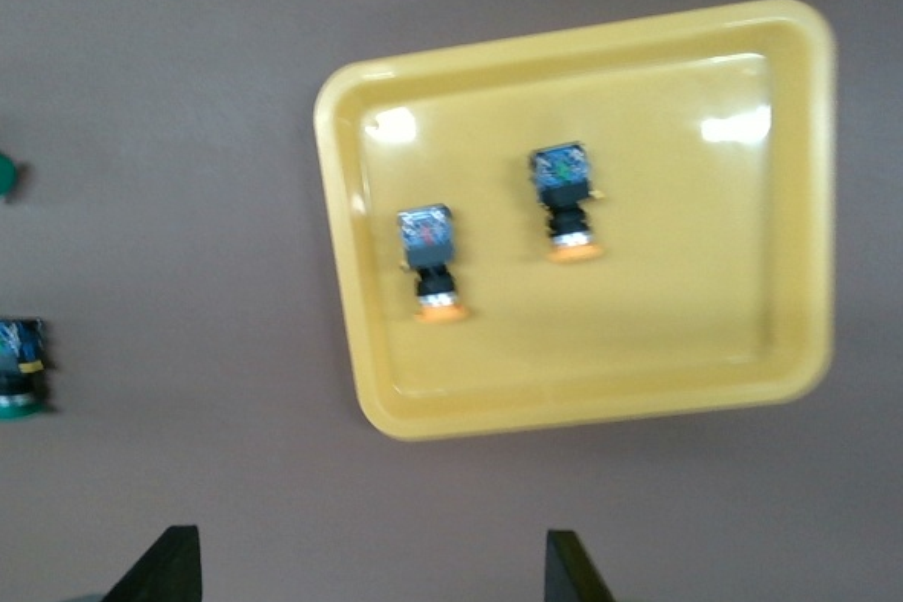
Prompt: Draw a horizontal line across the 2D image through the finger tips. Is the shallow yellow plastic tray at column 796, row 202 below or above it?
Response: above

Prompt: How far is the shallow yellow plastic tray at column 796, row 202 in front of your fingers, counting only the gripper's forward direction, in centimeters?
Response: 25.2 centimeters

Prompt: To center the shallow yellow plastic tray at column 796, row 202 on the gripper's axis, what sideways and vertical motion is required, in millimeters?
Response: 274 millimeters to the right, then 117 millimeters up

